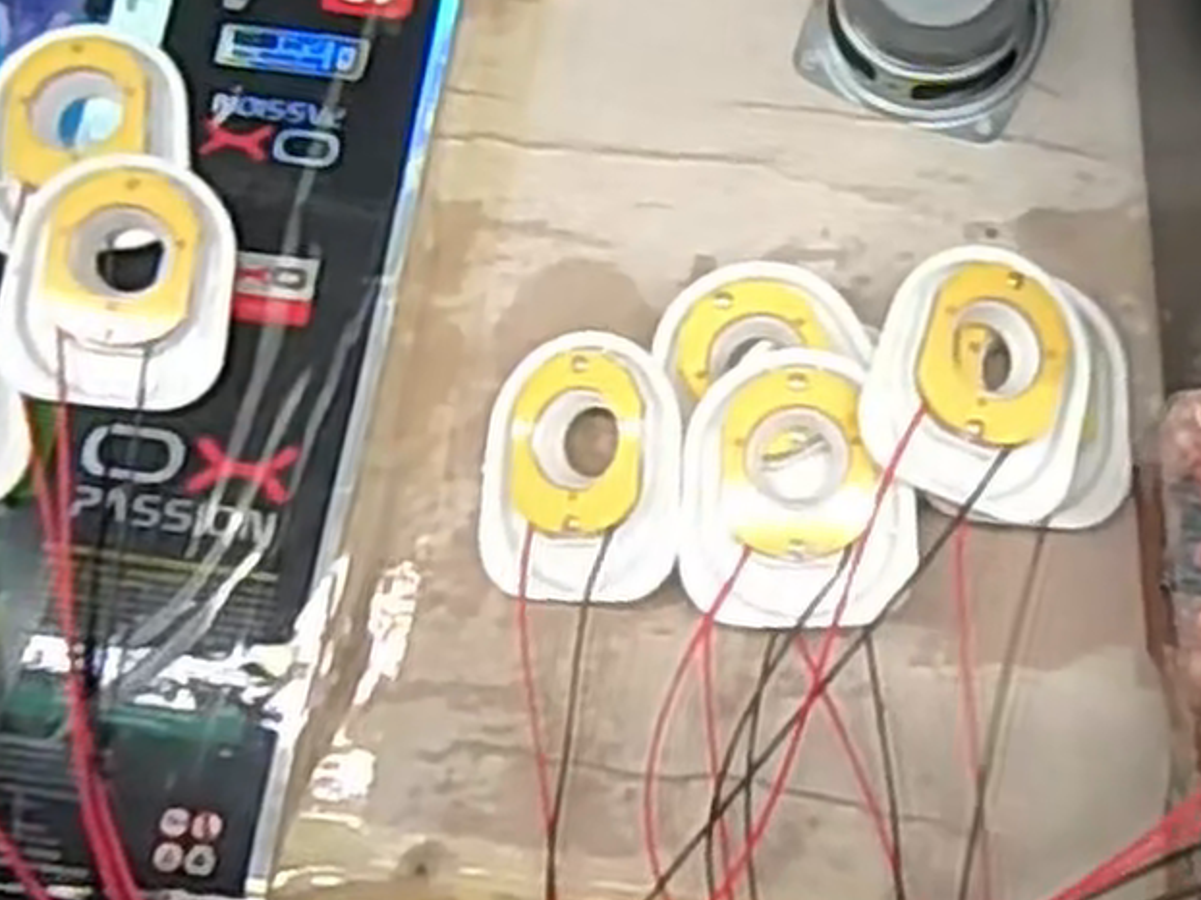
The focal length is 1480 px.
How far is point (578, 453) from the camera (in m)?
0.32
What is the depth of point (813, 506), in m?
0.30
